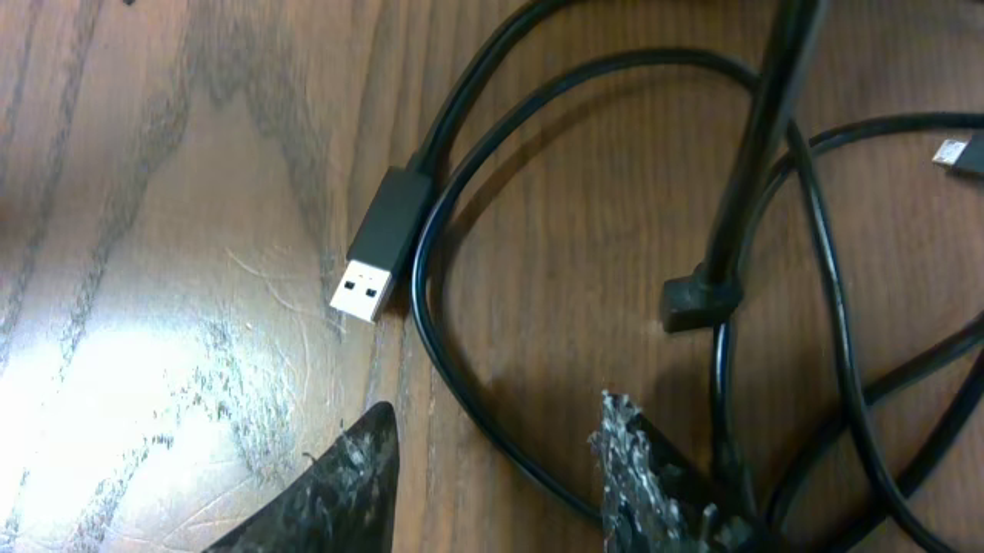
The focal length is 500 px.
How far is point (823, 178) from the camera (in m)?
0.138
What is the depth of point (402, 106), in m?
0.138
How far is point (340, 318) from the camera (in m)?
0.130
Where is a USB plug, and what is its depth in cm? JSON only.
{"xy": [385, 240], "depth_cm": 12.4}
